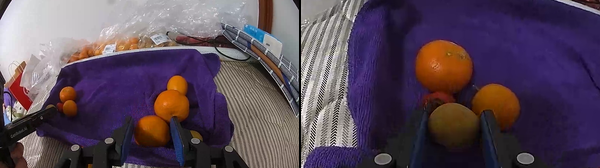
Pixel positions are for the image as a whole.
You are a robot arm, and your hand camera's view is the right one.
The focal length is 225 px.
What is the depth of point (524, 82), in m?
0.196
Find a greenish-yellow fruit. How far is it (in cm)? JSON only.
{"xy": [453, 126], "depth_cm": 10.9}
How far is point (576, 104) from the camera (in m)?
0.192
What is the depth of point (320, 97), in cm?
14.5
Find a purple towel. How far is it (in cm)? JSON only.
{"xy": [530, 40], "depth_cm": 24.6}
